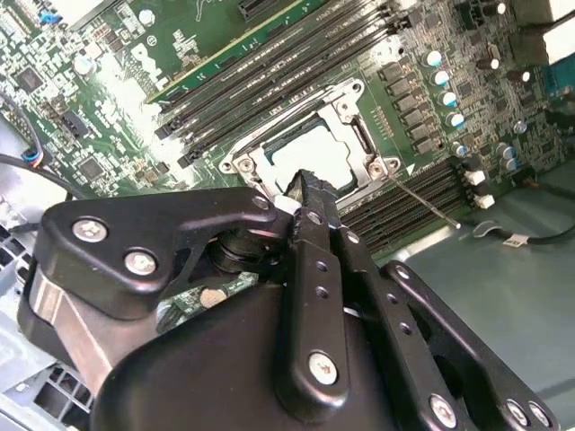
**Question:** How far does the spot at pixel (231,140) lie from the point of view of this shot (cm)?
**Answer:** 22.2 cm.

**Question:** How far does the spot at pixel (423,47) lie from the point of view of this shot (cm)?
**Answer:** 20.5 cm.

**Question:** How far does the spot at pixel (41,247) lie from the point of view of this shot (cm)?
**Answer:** 6.6 cm.

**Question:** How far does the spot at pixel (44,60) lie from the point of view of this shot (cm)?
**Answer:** 19.9 cm.

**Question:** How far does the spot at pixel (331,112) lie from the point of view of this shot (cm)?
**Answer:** 21.2 cm.

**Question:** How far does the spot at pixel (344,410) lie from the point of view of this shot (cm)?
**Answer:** 6.3 cm.

